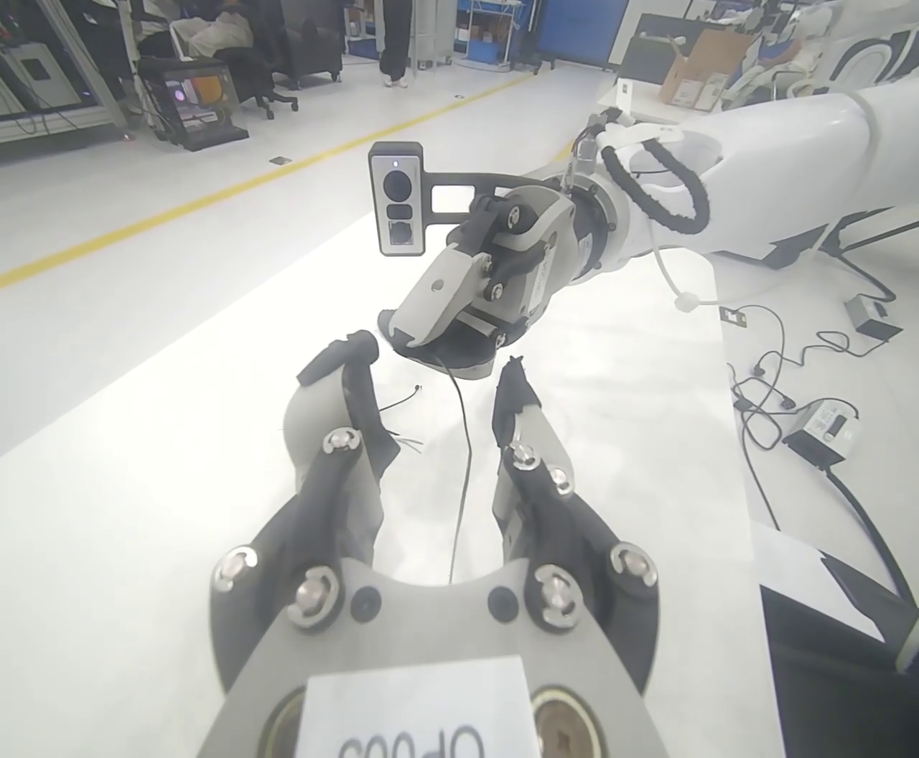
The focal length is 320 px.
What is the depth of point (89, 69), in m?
2.010
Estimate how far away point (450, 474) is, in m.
0.292
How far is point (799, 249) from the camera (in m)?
1.804
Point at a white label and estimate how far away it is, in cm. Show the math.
Position in the image: (467, 709)
Opposite edges: (304, 707), (530, 707)
Size in pixels = 530 - 304 = 226 px
Physical size ≈ 3.3 cm
Depth = focal length * physical size / size in pixels = 320 * 3.3 / 226 = 4.7 cm
